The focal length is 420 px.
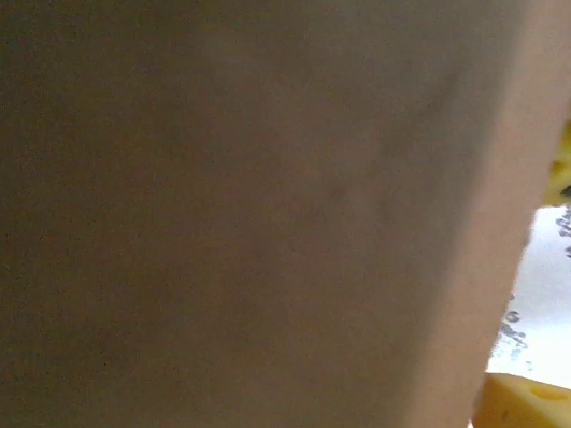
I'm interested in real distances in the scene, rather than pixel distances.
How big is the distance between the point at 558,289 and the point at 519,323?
57 millimetres

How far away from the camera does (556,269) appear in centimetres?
49.1

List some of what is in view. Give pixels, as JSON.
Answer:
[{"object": "blurred brown panel", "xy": [203, 229]}]

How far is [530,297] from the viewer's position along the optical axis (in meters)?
0.499

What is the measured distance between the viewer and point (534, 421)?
2.91 inches

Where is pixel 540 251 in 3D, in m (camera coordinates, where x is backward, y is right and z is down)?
(-0.497, 0.295, 0.043)

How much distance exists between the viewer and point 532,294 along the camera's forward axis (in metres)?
0.498

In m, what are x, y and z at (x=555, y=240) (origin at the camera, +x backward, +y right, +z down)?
(-0.492, 0.309, 0.030)

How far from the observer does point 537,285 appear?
497mm

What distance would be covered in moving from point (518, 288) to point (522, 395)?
487 mm

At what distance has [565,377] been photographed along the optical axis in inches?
19.08

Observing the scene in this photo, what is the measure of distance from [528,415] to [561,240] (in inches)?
19.49

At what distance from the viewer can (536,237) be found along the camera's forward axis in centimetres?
49.9

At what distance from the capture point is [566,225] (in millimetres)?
489
